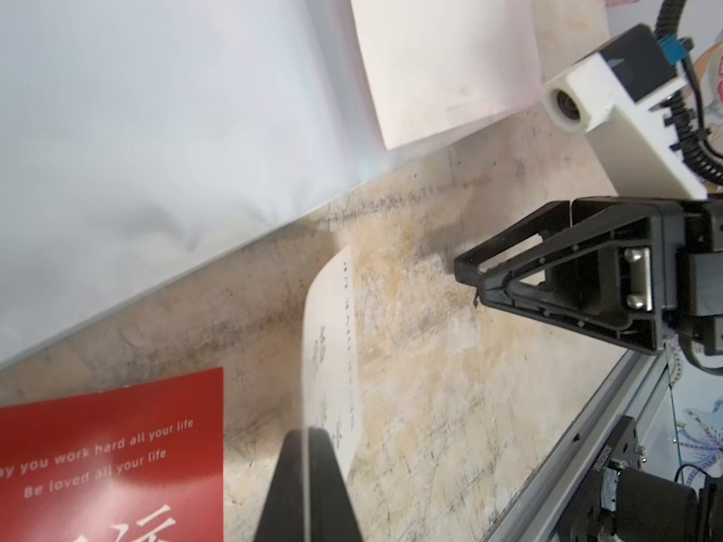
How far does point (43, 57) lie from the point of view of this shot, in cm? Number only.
10.5
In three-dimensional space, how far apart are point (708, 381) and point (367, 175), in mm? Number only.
681
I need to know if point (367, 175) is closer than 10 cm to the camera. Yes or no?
no
